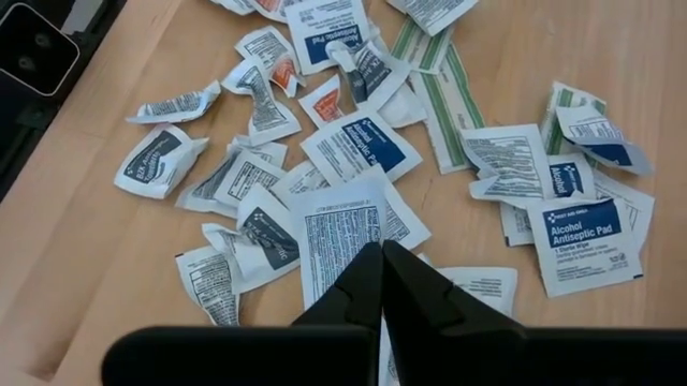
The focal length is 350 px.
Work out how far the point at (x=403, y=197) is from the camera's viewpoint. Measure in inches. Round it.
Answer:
It's about 8 inches away.
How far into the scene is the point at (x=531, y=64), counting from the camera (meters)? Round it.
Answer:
0.22 meters or so.
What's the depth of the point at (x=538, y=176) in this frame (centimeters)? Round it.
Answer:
About 19 centimeters from the camera.
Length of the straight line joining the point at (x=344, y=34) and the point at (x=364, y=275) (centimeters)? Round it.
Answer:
It comes to 19 centimeters.
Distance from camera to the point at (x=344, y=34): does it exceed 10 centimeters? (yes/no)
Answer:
Yes.
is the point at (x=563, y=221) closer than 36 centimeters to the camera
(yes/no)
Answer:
Yes.
